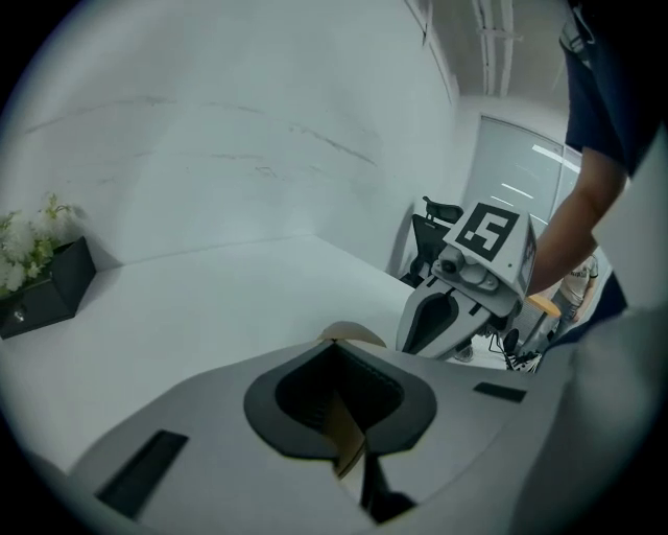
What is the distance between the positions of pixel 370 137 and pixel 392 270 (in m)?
1.225

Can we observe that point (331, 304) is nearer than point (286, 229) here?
Yes

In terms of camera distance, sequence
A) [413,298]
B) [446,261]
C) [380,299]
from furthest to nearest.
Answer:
[380,299]
[413,298]
[446,261]

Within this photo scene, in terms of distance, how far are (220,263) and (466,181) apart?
2502 mm

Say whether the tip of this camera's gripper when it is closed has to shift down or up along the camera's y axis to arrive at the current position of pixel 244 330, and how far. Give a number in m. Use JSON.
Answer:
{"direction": "down", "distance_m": 0.034}

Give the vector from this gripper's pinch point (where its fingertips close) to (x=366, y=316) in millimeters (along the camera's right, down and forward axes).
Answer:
(50, 35, 153)

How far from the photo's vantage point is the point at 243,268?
0.297 metres

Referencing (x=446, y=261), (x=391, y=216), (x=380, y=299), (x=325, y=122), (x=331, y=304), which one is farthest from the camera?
(x=391, y=216)

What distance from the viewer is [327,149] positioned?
1.387 feet

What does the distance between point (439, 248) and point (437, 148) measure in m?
0.904

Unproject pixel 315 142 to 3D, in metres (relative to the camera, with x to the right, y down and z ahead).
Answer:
(-0.051, -0.352, 0.384)

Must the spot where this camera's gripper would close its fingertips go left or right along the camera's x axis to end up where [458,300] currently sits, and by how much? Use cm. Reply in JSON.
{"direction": "right", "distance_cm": 12.5}

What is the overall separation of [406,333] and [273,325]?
0.563ft

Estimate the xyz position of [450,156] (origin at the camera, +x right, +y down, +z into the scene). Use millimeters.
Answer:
(1396, -1304, 1401)

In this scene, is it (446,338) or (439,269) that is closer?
(446,338)

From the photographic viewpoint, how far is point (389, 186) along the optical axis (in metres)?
0.775

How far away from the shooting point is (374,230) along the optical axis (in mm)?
869

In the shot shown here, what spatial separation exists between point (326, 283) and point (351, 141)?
0.497m

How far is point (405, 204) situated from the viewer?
1.035 meters

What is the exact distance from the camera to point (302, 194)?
0.445 meters

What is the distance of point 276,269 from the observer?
0.322 metres

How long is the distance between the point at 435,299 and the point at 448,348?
59mm

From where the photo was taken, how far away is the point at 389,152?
63.6 centimetres

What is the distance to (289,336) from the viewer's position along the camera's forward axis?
19.7cm

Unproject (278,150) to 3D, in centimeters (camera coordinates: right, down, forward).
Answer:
(-13.7, -28.4, 32.9)

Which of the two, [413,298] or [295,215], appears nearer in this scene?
[413,298]

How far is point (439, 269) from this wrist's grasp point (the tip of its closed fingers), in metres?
0.139
